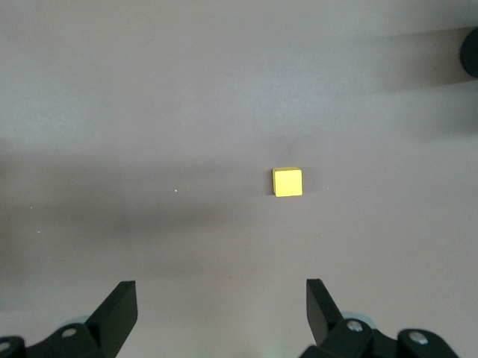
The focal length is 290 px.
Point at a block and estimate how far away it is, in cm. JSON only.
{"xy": [287, 183], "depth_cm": 54.4}
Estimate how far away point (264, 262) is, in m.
0.622
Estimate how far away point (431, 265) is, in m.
0.616
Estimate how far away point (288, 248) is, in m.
0.616
